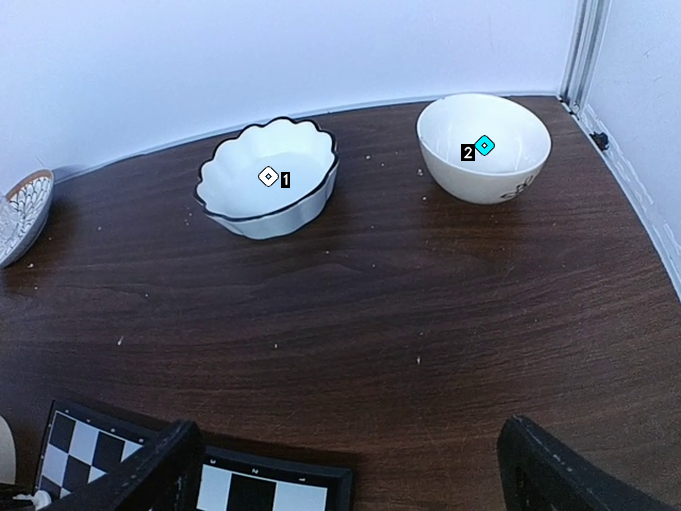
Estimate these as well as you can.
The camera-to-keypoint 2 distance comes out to 32 cm.
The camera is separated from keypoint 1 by 36 cm.
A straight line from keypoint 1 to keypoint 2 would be 22 cm long.
